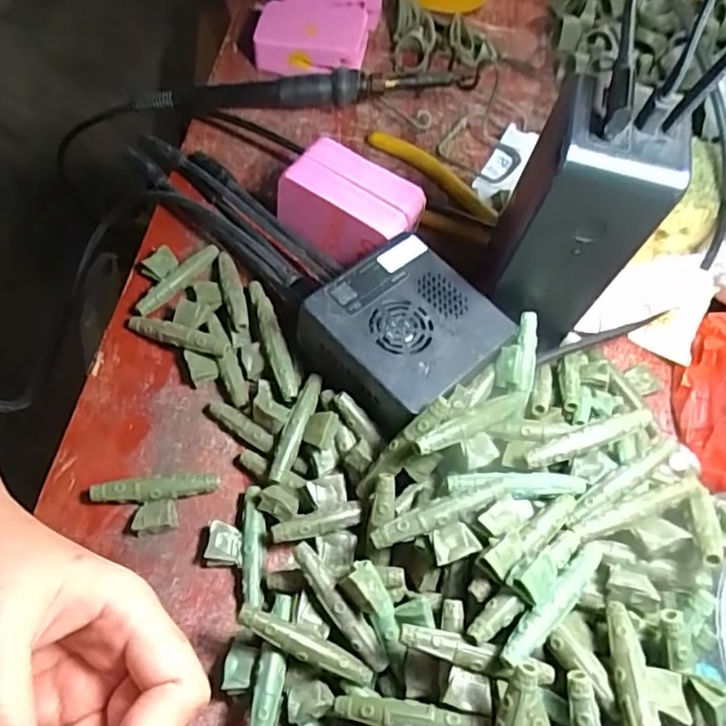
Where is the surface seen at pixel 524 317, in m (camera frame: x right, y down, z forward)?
(0.076, -0.021, 0.295)

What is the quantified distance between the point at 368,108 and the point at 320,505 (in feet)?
0.908

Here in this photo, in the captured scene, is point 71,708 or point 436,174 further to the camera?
point 436,174

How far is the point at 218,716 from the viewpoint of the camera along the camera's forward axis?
9.13 inches

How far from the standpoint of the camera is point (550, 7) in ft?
1.636

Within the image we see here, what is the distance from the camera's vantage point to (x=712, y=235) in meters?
0.366

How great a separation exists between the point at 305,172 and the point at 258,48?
0.140 metres

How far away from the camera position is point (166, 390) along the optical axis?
297 mm

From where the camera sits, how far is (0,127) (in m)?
1.305

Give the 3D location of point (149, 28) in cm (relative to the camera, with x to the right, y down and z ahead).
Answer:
(-47.8, -74.5, 136.2)

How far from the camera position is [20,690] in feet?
0.566

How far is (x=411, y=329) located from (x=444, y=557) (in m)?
0.102

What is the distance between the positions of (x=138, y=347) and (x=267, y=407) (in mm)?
83

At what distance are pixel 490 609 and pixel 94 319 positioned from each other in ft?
2.880

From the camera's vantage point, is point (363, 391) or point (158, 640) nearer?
point (158, 640)

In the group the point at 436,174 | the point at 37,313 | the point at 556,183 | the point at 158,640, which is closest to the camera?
the point at 158,640

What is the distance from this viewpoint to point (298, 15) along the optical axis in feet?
1.349

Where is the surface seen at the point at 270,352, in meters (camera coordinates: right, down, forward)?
(-0.046, -0.005, 0.294)

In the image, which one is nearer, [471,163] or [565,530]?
[565,530]

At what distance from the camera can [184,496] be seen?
26.9 cm

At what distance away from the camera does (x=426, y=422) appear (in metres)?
0.250

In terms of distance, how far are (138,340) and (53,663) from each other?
156 millimetres

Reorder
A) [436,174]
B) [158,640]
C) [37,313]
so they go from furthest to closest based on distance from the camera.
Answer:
1. [37,313]
2. [436,174]
3. [158,640]
